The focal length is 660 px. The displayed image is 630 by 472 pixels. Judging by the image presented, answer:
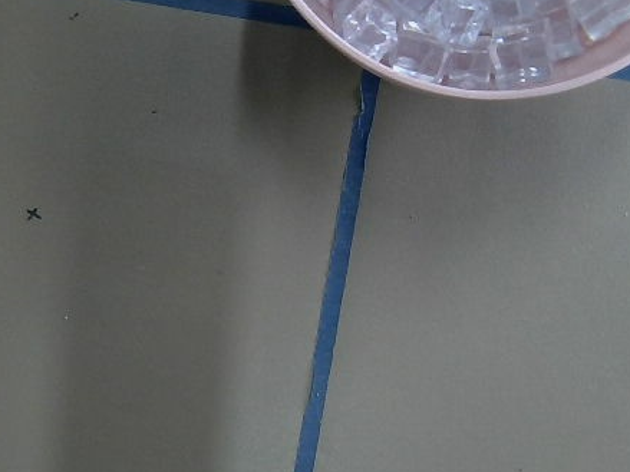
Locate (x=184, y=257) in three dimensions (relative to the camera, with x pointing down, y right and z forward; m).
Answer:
(0.012, -0.071, 0.357)

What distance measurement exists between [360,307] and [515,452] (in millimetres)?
116

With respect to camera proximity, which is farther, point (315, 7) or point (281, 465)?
point (281, 465)

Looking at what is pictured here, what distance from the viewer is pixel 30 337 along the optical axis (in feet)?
1.177

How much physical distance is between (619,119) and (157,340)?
0.273 meters

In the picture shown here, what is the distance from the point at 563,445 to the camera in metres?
0.358

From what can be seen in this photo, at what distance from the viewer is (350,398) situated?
14.11 inches

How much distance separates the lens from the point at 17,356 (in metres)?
0.359

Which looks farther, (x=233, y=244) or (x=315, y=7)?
(x=233, y=244)

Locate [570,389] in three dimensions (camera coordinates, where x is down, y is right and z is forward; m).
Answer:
(0.083, 0.138, 0.358)

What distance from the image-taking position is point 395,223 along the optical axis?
1.168 ft

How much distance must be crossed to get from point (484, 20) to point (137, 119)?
0.598ft

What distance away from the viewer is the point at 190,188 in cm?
35.6

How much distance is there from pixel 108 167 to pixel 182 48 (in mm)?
75

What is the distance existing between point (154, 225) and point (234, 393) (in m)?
0.101

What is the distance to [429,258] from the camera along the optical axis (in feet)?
1.169

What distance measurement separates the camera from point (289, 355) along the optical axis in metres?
0.358

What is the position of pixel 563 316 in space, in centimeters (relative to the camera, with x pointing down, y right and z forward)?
(4.3, 13.3, 35.7)

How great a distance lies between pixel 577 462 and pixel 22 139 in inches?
13.68

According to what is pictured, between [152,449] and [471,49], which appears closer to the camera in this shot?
[471,49]

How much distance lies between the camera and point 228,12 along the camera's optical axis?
0.354 metres
